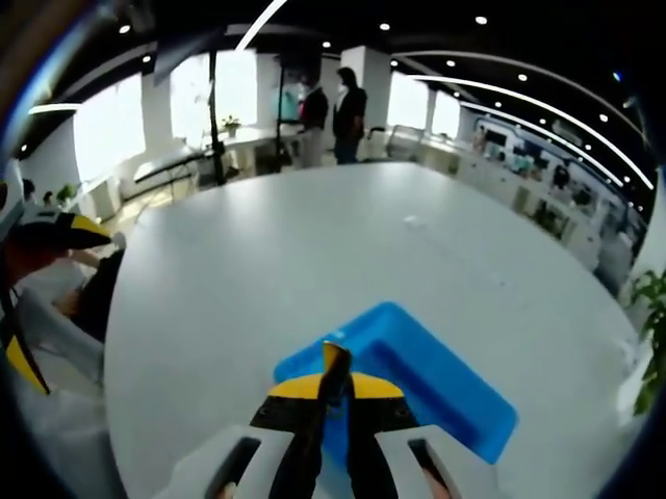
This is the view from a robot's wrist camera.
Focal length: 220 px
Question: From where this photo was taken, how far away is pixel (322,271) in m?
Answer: Approximately 0.309 m

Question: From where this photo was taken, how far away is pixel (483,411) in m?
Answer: Approximately 0.127 m

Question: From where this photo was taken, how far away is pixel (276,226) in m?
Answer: Approximately 0.401 m

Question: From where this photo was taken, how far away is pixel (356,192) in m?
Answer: Approximately 0.556 m

